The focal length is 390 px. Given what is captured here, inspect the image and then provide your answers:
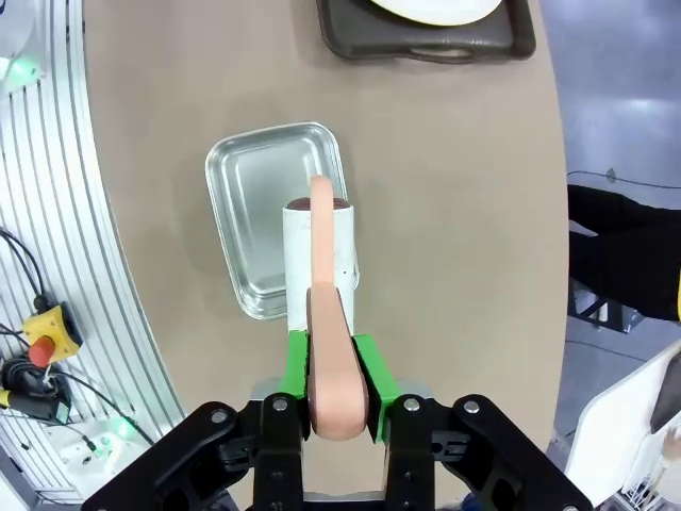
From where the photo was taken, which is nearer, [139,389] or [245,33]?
[245,33]

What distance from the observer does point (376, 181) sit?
432mm

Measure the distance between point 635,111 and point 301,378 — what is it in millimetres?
2231

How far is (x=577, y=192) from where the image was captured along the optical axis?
1.174 meters

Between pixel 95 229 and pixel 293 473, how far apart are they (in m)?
0.561

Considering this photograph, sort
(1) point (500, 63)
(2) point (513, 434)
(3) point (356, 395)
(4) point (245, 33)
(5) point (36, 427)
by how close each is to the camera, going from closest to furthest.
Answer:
(2) point (513, 434) < (3) point (356, 395) < (4) point (245, 33) < (1) point (500, 63) < (5) point (36, 427)

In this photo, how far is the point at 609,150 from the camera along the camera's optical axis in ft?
4.914

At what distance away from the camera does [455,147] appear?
44.4 cm

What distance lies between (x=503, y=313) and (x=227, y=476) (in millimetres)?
504

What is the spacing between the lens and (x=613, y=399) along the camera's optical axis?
0.707 metres

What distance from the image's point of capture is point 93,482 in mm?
482

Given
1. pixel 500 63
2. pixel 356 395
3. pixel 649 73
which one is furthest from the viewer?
pixel 649 73

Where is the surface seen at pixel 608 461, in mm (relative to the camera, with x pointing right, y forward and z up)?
(741, 788, -559)

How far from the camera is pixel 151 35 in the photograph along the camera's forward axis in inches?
13.07

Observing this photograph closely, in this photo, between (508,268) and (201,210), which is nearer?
(201,210)

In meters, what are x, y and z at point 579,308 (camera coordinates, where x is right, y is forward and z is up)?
(1.186, 1.672, -0.235)

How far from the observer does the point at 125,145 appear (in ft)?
1.168

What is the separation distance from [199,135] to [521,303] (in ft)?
1.595

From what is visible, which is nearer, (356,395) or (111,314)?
(356,395)

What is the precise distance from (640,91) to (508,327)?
193.2cm

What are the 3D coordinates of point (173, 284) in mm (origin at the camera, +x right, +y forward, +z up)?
(-190, 405, -26)

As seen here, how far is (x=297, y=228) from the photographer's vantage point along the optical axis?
0.219m

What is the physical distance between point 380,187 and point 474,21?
251mm
